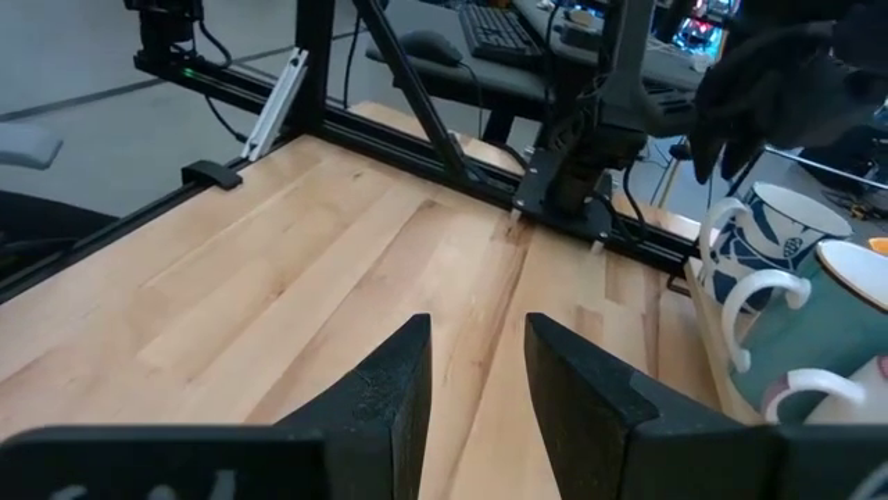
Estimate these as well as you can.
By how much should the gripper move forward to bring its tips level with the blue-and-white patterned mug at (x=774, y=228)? Approximately 10.4 inches
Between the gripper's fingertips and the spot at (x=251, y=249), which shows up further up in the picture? The spot at (x=251, y=249)
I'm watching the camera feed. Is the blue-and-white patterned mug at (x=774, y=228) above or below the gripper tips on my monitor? Above
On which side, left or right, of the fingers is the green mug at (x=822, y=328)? Right
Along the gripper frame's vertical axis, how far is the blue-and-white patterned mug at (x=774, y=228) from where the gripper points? Down by 2.3 inches
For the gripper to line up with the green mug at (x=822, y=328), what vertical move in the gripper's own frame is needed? Down by 3.9 inches
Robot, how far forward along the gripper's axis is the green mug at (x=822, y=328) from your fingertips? Approximately 6.6 inches
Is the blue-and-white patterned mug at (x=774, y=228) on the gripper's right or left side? Right
